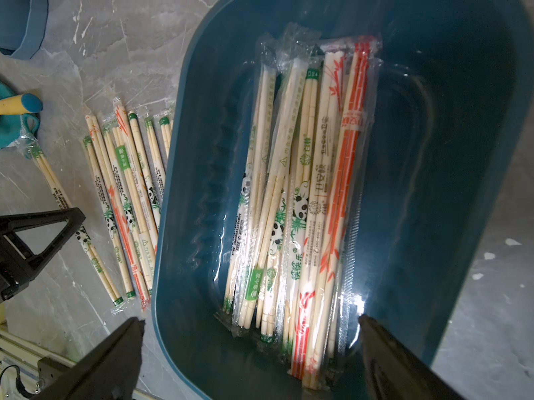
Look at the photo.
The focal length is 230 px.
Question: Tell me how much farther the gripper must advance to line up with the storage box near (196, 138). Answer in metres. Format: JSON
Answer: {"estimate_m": 0.099}

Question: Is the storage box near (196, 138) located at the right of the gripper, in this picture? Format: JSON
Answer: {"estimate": false}

